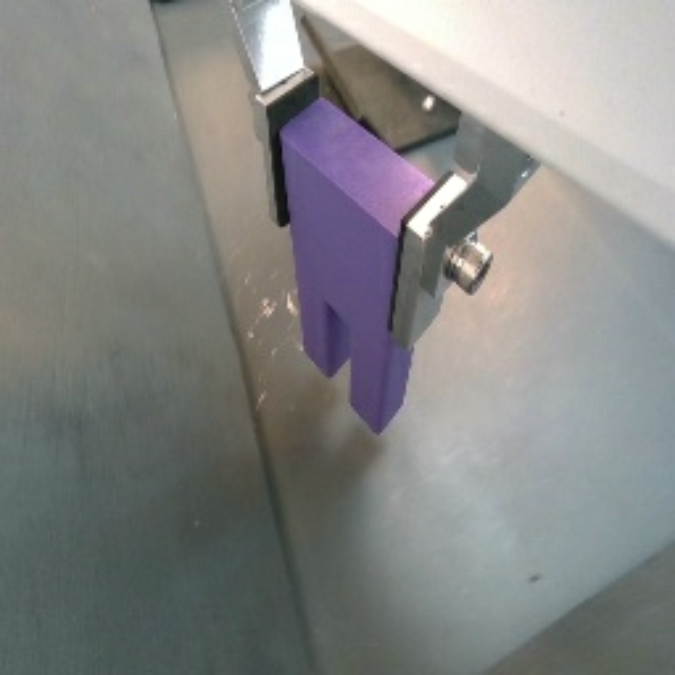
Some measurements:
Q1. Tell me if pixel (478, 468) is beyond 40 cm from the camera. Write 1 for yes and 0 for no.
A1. 0

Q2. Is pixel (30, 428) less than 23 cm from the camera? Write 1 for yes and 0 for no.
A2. 1

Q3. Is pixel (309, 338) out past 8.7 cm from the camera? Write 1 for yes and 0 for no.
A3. 1

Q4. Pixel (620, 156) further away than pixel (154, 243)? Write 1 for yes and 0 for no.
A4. 0

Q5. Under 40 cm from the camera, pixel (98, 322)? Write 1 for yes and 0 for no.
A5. 1

